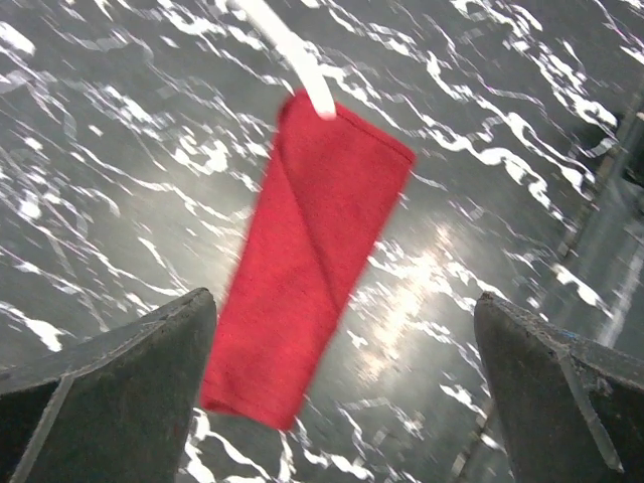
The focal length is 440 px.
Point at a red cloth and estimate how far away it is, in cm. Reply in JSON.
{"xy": [338, 168], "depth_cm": 36.7}
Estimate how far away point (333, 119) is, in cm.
36.2
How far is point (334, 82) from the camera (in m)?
0.406
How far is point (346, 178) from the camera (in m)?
0.368
